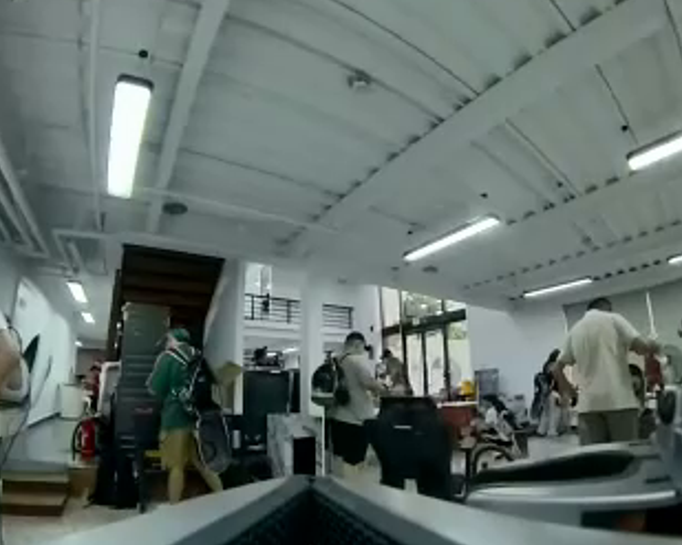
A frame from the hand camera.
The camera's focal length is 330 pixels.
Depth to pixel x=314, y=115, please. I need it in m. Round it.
2.20 metres
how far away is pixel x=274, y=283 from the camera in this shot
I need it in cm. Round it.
498 centimetres
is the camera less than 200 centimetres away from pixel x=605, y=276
nope
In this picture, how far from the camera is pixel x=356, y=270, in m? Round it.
4.43 metres
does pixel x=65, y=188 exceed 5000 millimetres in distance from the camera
nope
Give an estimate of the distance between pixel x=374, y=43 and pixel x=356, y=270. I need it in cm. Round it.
300 centimetres
